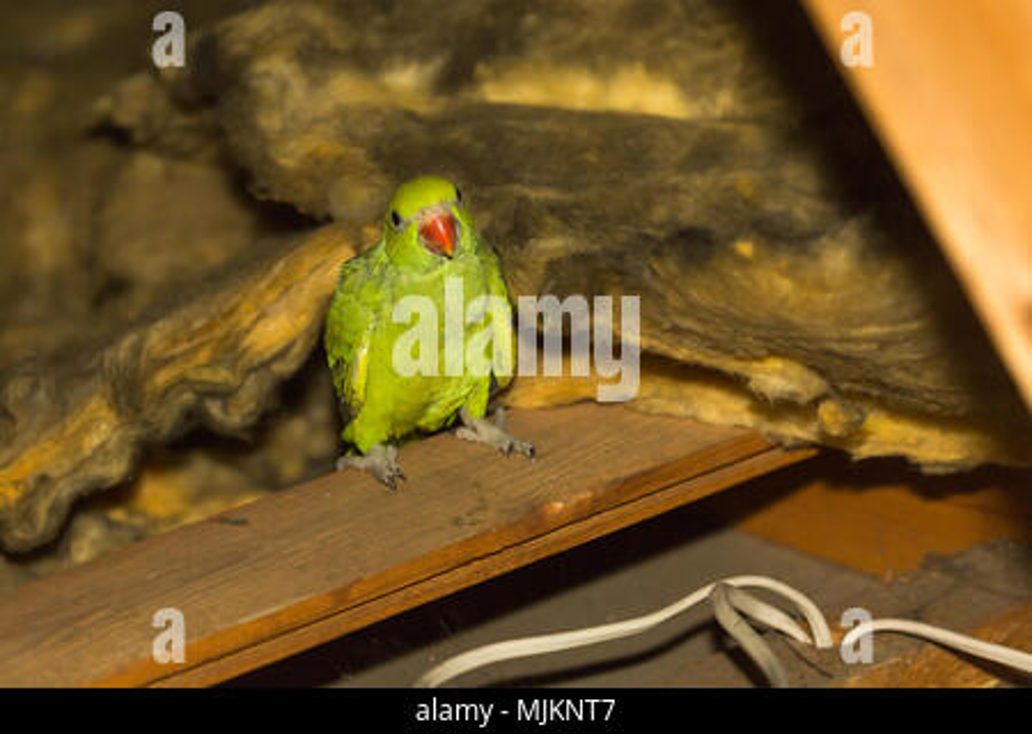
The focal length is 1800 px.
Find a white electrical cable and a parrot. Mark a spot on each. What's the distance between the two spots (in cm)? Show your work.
White electrical cable: pixel (618, 631), depth ≈ 88.6 cm
Parrot: pixel (381, 336), depth ≈ 96.1 cm
Gap in the image plane ≈ 19.0 cm
Depth gap = 96.1 − 88.6 = 7.5 cm
Straight-line distance = √(gap in the image plane² + depth gap²) = √(19.0² + 7.5²) = 20.4 cm
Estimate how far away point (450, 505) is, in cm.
89.6
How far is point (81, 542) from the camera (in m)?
1.120
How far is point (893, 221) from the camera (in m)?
0.818
